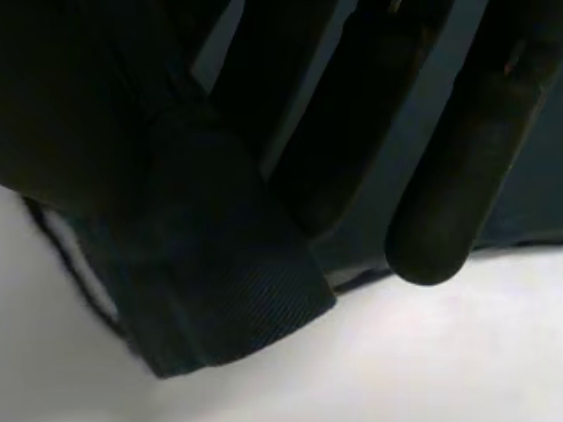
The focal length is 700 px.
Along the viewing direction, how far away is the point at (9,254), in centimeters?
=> 19.6 cm
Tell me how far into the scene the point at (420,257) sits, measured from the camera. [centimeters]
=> 12.9 cm
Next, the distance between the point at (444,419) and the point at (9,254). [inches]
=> 6.5 in
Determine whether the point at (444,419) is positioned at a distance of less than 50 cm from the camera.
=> yes
